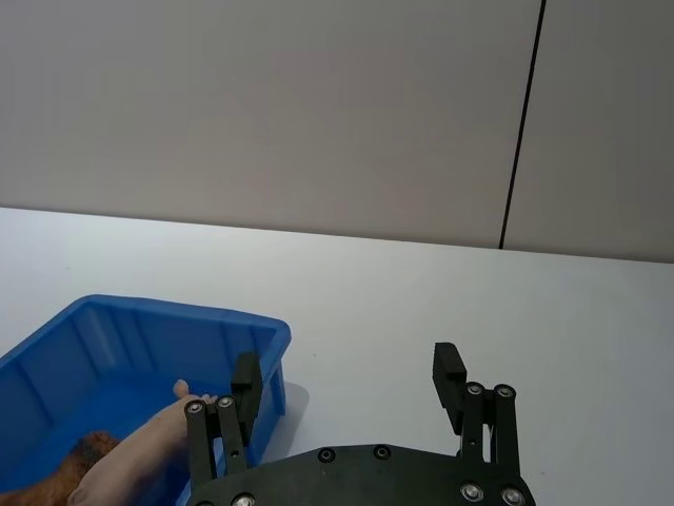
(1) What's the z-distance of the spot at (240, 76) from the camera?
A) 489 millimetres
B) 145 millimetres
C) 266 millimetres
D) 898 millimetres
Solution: A
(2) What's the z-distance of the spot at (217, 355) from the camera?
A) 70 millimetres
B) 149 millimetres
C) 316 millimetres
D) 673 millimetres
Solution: C
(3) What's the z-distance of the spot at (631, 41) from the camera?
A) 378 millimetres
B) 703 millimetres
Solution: A
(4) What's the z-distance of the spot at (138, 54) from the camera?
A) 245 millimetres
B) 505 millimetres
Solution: B
